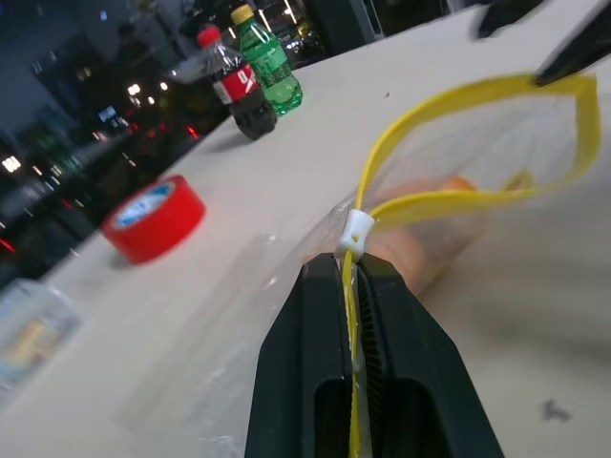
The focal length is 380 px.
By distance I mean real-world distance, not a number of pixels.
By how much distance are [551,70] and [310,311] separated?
0.12m

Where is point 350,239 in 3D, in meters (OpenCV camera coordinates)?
(0.011, 0.001, 0.093)

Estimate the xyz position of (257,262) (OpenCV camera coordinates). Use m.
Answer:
(-0.038, 0.023, 0.297)

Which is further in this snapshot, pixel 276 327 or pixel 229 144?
pixel 229 144

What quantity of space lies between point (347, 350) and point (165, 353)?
0.24 metres

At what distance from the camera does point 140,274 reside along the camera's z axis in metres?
0.40

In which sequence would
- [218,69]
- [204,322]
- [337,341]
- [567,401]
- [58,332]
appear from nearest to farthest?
[337,341] < [567,401] < [204,322] < [58,332] < [218,69]

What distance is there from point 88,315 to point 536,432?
0.39 metres

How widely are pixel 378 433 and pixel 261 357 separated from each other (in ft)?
0.08

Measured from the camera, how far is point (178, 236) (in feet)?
1.33

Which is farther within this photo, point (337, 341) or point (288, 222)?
point (288, 222)

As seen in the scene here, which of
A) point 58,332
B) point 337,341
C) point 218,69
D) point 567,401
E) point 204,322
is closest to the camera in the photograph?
point 337,341

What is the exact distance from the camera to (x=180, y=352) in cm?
25.7

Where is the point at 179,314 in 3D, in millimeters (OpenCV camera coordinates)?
(-99, 63, 296)

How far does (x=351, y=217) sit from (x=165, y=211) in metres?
0.33

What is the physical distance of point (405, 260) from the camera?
0.618 ft

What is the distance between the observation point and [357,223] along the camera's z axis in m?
0.10

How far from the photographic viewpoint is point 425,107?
0.12m

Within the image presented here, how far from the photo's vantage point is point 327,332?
65mm

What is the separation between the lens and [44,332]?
0.36 meters

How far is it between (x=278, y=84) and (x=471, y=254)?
408mm

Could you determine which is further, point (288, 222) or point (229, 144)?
point (229, 144)

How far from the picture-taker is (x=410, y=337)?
0.211ft
